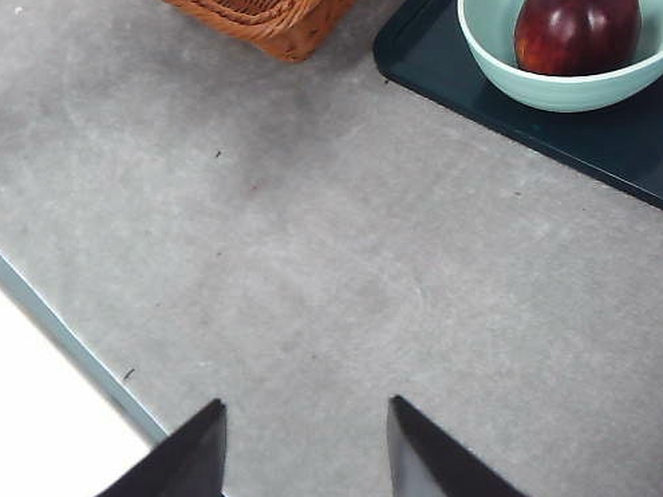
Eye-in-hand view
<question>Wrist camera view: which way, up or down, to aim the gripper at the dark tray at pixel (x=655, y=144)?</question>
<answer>Up.</answer>
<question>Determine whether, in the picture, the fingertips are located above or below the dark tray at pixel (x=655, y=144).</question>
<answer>Below.</answer>
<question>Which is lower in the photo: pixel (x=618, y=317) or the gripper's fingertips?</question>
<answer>The gripper's fingertips.</answer>
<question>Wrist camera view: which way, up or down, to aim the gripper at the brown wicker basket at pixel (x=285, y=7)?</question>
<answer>Up.</answer>
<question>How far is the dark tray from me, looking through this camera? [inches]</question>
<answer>About 12.5 inches.</answer>
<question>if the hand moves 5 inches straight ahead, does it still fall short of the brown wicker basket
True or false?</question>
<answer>True.</answer>
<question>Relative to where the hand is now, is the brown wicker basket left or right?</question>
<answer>Left.</answer>
